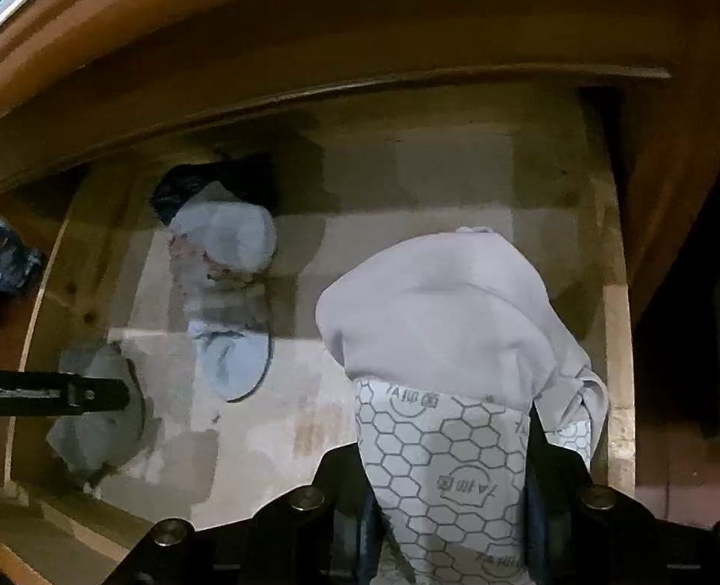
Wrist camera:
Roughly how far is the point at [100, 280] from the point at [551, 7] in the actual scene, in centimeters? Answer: 35.9 centimeters
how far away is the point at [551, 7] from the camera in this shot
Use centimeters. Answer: 9.8 centimeters
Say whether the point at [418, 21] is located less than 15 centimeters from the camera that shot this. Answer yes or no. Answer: Yes
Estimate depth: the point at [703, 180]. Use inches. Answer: 5.5 inches
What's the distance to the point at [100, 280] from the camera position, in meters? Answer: 0.336 meters
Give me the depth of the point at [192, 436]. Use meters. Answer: 0.276 meters
